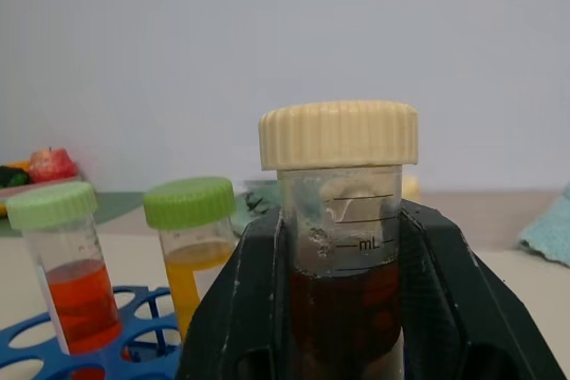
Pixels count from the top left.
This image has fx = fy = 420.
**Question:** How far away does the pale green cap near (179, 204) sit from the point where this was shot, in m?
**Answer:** Approximately 0.156 m

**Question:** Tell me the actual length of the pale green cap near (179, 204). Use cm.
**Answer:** Approximately 3.4 cm

